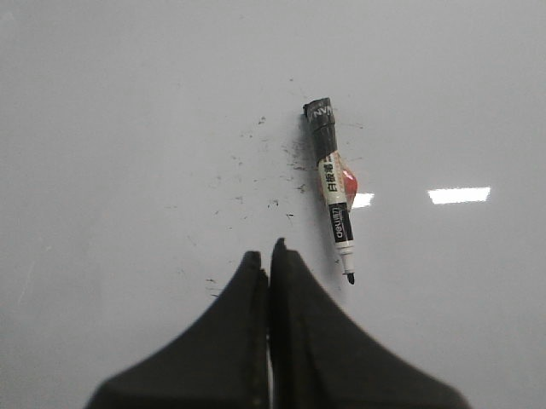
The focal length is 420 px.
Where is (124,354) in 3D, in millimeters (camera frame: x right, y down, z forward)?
(-117, 131, 328)

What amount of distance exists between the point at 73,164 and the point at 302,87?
0.201 meters

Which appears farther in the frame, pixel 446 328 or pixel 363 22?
pixel 363 22

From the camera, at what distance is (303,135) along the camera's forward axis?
1.104 ft

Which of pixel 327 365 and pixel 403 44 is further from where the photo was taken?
pixel 403 44

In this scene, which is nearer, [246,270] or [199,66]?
[246,270]

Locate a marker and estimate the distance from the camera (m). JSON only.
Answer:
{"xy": [332, 192], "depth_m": 0.303}

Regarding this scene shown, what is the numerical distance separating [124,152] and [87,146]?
0.033 meters

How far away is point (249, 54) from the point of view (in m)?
0.349

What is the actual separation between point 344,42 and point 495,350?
0.856 feet

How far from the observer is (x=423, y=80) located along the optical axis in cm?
33.2

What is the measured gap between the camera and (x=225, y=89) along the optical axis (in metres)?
0.347

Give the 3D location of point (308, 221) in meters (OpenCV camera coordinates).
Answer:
(0.027, 0.029, 0.328)

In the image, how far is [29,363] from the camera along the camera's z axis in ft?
1.095

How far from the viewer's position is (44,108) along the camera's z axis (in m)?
0.362

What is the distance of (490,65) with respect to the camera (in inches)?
12.93

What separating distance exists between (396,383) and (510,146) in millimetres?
311

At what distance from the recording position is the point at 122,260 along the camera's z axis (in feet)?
1.106
